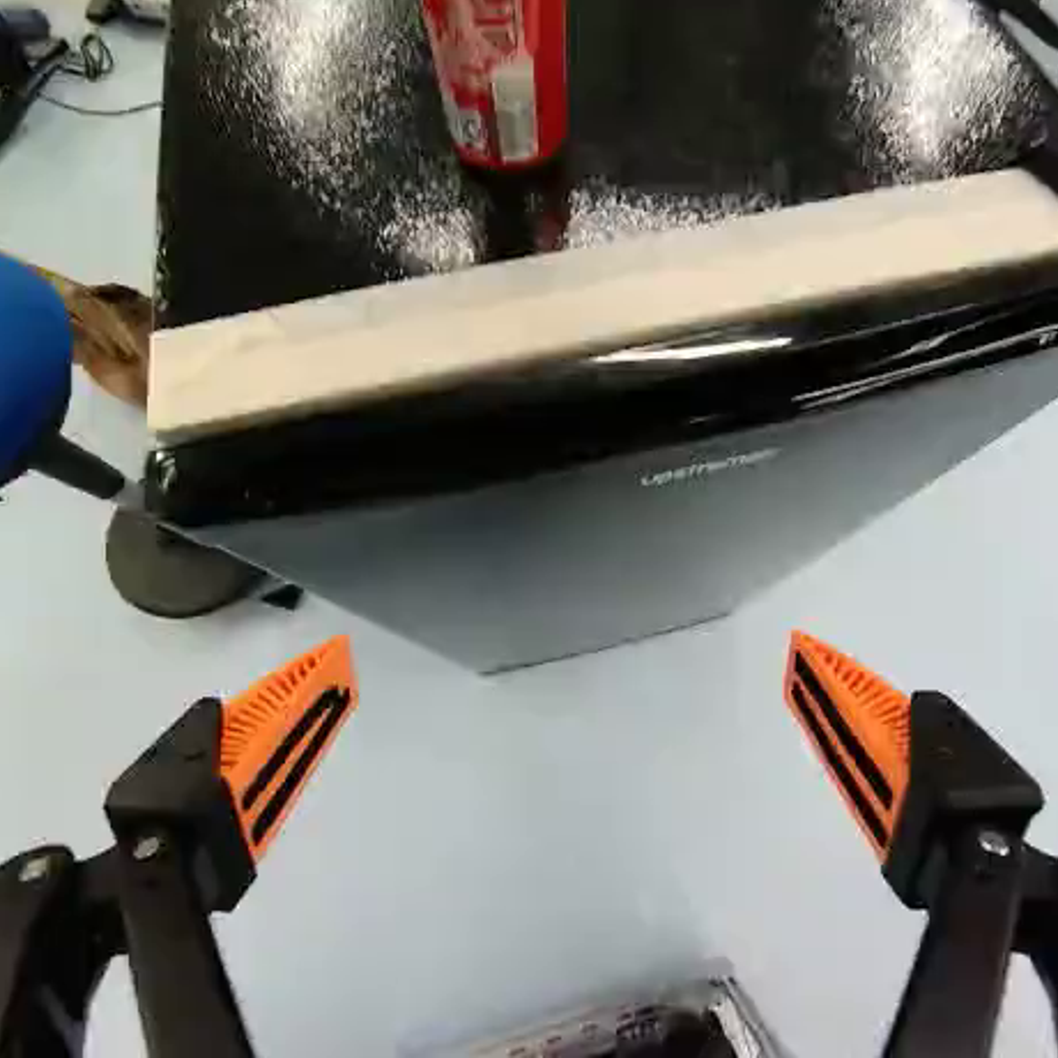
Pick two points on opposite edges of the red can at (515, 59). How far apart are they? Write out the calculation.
Actual span ≈ 5.4 cm
Edge pixels: (435, 61), (564, 58)
Span in the image = √((564 - 435)² + (61 - 58)²) = 129 px
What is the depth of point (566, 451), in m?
0.241
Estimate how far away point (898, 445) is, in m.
0.319
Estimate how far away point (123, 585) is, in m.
0.933
